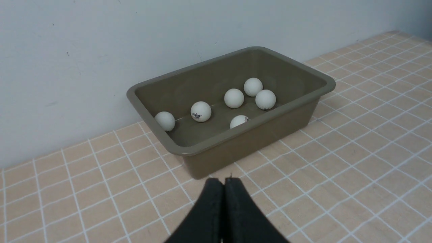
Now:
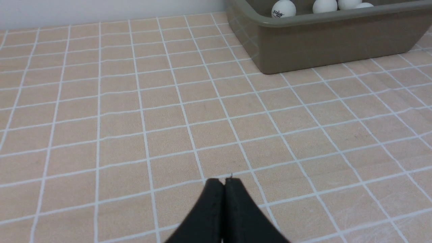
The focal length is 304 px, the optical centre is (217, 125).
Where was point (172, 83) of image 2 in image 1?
[115, 214]
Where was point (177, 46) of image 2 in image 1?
[113, 168]
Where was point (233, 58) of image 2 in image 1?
[166, 169]
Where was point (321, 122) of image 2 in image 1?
hidden
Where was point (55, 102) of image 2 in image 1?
out of view
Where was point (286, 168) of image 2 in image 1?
out of view
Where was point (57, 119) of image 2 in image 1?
out of view
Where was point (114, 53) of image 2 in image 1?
[54, 192]
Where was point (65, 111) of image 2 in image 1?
out of view
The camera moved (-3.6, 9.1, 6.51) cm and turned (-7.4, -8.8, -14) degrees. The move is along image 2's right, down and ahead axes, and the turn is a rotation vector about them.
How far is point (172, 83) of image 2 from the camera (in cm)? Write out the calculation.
Same point in image 1: (115, 214)
Lens distortion: small
With the camera's turn undone = (115, 214) rotated by (7.4, 8.8, 14) degrees = (154, 150)
Parallax in y = 150 − 83 = 67 px
Pixels from centre = 150 − 125 = 25 px
Depth = (focal length × move down − pixels from centre × move ahead) ÷ parallax = (304 × 9.1 − 25 × 6.51) ÷ 67 = (2766.4 − 162.75) ÷ 67 = 2603.65 ÷ 67 = 38.9 cm
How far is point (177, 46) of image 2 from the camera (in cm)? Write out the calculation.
Same point in image 1: (113, 168)
Lens distortion: small
With the camera's turn undone = (113, 168) rotated by (7.4, 8.8, 14) degrees = (161, 108)
Parallax in y = 108 − 46 = 62 px
Pixels from centre = 108 − 125 = -17 px
Depth = (focal length × move down − pixels from centre × move ahead) ÷ parallax = (304 × 9.1 − (-17) × 6.51) ÷ 62 = (2766.4 − (-110.67)) ÷ 62 = 2877.07 ÷ 62 = 46.4 cm
